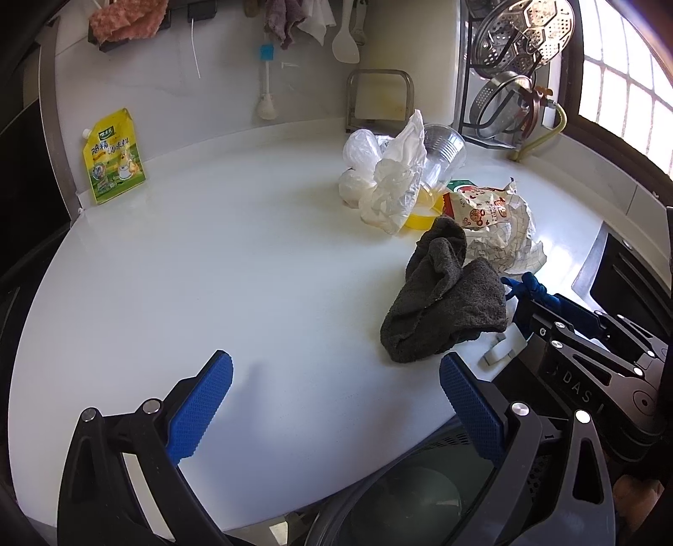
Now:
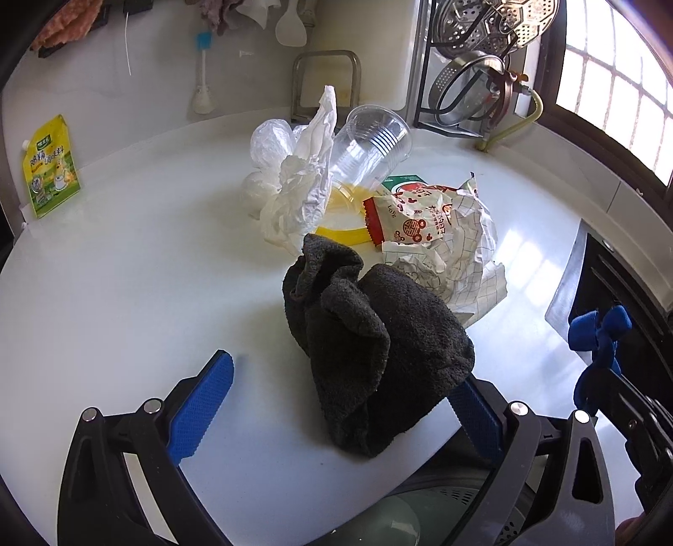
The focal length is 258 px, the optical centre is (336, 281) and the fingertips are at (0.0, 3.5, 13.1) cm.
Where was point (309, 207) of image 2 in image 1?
[409, 196]
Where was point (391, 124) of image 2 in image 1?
[451, 138]
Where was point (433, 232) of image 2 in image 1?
[490, 219]
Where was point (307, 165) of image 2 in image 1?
[408, 166]
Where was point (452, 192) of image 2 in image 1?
[499, 192]
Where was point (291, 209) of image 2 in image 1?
[394, 197]
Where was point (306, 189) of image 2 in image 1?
[406, 182]
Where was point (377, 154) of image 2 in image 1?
[444, 161]
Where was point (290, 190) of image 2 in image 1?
[389, 184]
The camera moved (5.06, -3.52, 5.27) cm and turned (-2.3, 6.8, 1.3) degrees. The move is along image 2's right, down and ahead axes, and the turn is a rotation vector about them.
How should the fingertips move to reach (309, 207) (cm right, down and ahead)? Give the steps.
Same point in image 1: (409, 196)
Lens distortion: too large to triangulate
Depth ≈ 14.8 cm
Right of the camera ≈ -1.6 cm
Down from the camera ≈ -4.4 cm
From the fingertips = (right, down, depth) - fingertips = (-1.6, -4.4, 14.8) - (0.0, 3.5, 13.1) = (-1.6, -7.9, 1.7) cm
Is that point where the fingertips would close? no
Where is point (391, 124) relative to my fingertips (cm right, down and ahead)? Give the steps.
Same point in image 1: (451, 138)
Lens distortion: too large to triangulate
Depth ≈ 19.2 cm
Right of the camera ≈ 4.8 cm
Down from the camera ≈ -13.7 cm
From the fingertips = (right, down, depth) - fingertips = (4.8, -13.7, 19.2) - (0.0, 3.5, 13.1) = (4.8, -17.2, 6.1) cm
Is that point where the fingertips would close? no
